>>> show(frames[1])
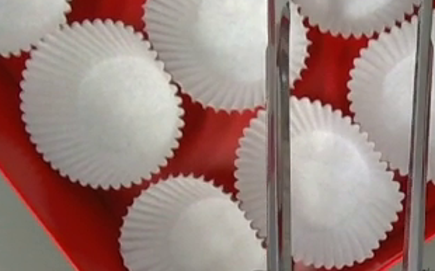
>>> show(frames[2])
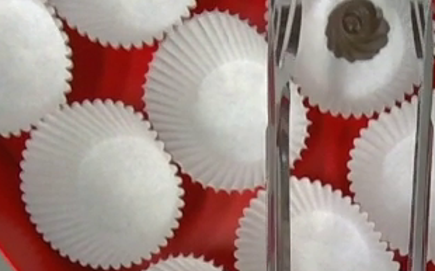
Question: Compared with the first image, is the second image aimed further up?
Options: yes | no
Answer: yes

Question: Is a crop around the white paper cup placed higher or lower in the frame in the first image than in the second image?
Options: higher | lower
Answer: higher

